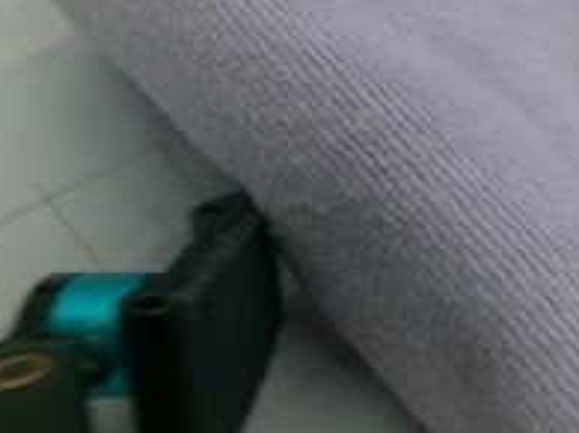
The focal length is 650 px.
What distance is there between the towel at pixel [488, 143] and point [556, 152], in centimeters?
1.7 cm
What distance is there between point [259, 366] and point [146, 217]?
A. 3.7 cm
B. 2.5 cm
A
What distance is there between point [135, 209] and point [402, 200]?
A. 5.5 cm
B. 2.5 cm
A
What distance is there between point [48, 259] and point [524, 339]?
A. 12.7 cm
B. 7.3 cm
B
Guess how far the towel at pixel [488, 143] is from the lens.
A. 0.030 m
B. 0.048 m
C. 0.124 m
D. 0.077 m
D
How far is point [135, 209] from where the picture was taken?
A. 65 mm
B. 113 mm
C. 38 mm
B
